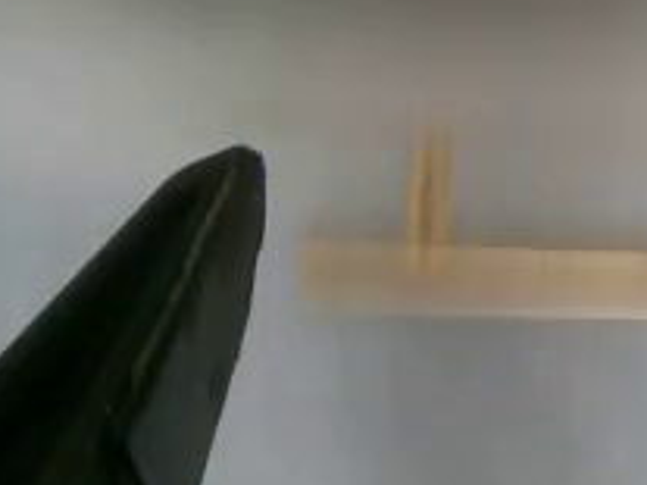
What's the distance from my viewpoint to point (276, 132)? 31.1 cm
does point (573, 483) sit further than 42 cm away from the lens No
In this picture, how far from the camera is point (523, 383)? 28.9 cm
How far does point (607, 483) lie from the point of view of this shot? 28.0 cm
Distance, point (573, 483) to point (467, 211)? 8.3 cm
What is the direct line distance between point (467, 117) and point (607, 483)? 11.2 cm
Work out how far point (320, 336) is from the camera's viewpoint. 30.7 cm
What's the camera depth reading for point (467, 117)? 29.4 cm
